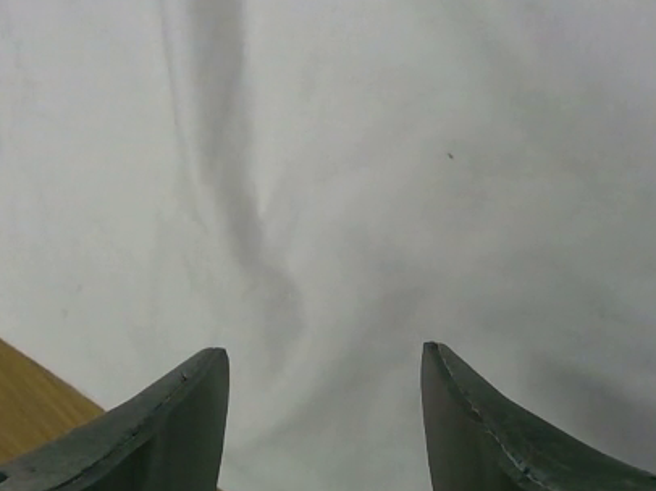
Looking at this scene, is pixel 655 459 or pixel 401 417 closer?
pixel 655 459

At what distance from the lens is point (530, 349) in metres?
0.19

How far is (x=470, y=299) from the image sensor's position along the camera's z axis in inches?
7.87

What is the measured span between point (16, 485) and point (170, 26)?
212mm

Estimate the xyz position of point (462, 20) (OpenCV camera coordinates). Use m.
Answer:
(0.041, -0.068, 0.196)

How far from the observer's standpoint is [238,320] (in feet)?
0.81

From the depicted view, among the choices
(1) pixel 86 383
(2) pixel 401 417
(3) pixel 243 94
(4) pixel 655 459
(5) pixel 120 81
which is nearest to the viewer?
(4) pixel 655 459

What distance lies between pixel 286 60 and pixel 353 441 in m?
0.14

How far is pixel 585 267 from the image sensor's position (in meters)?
0.18

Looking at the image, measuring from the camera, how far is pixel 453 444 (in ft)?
0.33

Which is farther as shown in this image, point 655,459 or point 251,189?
point 251,189

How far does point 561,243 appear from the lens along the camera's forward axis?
0.18 m

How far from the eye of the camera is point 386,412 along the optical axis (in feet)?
0.71

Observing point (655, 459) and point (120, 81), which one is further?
point (120, 81)

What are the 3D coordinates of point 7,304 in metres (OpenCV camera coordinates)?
(-0.158, 0.029, 0.317)

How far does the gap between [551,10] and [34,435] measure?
0.975ft

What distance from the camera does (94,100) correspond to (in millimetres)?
275

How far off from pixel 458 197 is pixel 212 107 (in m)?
0.10

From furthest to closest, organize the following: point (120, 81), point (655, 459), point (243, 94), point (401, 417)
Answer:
point (120, 81), point (243, 94), point (401, 417), point (655, 459)

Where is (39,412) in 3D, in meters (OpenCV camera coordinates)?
(-0.142, 0.083, 0.314)

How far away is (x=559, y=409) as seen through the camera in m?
0.19

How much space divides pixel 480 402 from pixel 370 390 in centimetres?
12.1

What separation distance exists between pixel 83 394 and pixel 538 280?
21.5 cm
